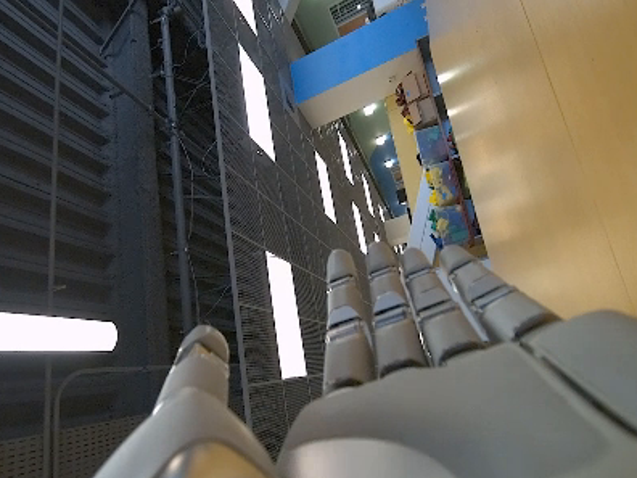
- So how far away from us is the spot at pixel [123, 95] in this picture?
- 14.0 ft
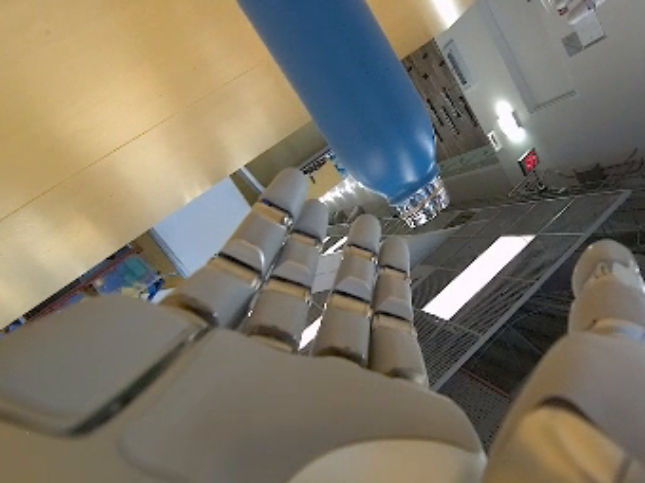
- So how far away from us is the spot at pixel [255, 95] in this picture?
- 2.8 ft
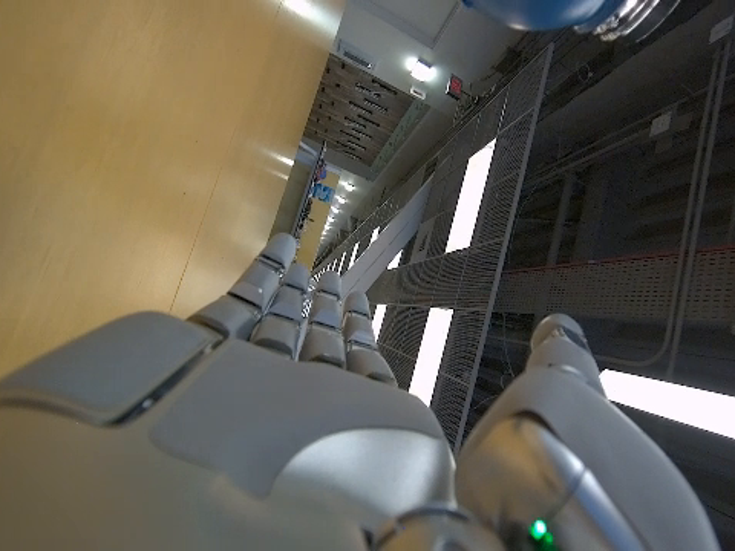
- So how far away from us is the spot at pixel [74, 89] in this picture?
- 0.6 ft
